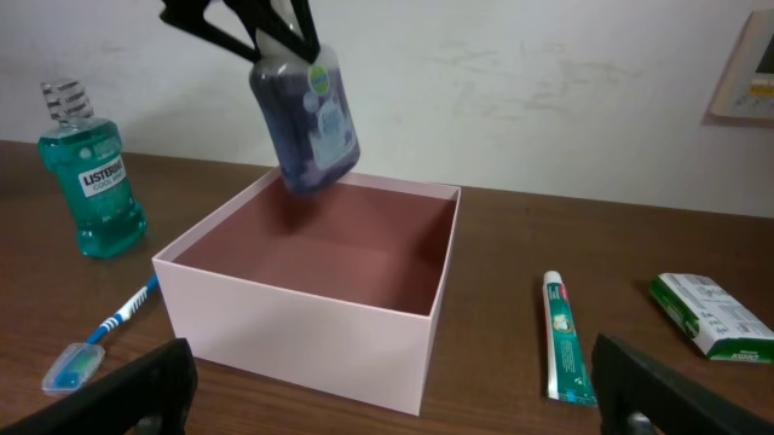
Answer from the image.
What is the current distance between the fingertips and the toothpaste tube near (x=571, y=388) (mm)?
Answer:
250 mm.
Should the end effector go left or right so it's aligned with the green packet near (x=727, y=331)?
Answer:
Right.
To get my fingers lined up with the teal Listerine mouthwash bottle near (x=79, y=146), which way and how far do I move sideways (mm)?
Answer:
287 mm to the left.
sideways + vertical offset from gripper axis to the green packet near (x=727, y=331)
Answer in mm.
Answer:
278 mm to the right, 145 mm down.
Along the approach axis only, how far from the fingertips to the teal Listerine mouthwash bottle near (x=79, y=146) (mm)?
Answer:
284 mm.
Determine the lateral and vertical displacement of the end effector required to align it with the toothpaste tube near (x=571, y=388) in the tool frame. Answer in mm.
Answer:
136 mm to the right, 161 mm down.
